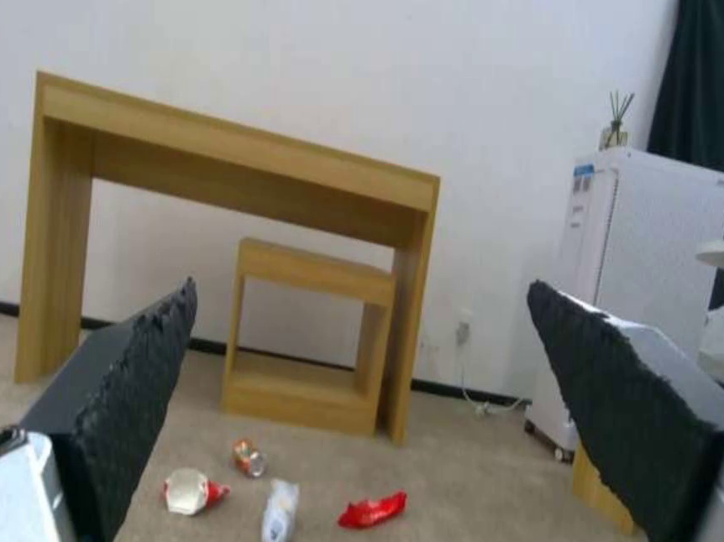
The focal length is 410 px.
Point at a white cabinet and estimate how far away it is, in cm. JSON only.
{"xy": [633, 274], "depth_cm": 163.2}
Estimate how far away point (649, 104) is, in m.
2.23
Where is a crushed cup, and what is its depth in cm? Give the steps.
Position in the image: (190, 492)
Opposite edges: (166, 480), (210, 505)
Size in pixels = sqrt((210 - 166)**2 + (505 - 480)**2) = 51 px
Real size ~ 11.6 cm
Distance from the camera = focal length * real size / size in pixels = 410 * 11.6 / 51 = 93.3 cm
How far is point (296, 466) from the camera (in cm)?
124.7
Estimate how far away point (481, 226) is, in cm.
214.5
